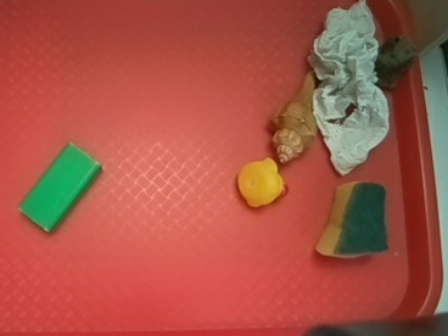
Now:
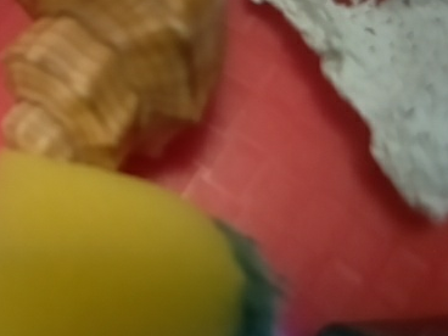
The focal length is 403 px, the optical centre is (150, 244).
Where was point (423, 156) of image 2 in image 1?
[340, 161]
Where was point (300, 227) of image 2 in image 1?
[312, 173]
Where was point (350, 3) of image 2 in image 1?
[332, 124]
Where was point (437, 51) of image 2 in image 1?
[348, 140]
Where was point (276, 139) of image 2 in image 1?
[310, 152]
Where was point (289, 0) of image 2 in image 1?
[319, 122]
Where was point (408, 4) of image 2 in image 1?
[345, 127]
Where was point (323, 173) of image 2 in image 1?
[319, 162]
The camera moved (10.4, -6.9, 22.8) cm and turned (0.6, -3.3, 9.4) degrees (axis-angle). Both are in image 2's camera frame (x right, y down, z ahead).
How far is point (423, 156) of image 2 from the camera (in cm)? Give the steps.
Match in image 1: (340, 161)
Lens distortion: too large to triangulate
Estimated depth ≈ 6.1 cm
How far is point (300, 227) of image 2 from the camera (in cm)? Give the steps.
Match in image 1: (312, 173)
Lens distortion: small
With the camera's turn undone = (312, 173) rotated by (-0.6, 3.3, -9.4) degrees = (325, 148)
Disparity in y = 148 - 227 = -79 px
Pixels from centre = 148 - 244 = -96 px
Depth = (focal length × move down - pixels from centre × move ahead) / disparity = (403 × (-6.9) - (-96) × 22.8) / (-79) = (-2780.7 - (-2188.8)) / (-79) = -591.9 / (-79) = 7.5 cm
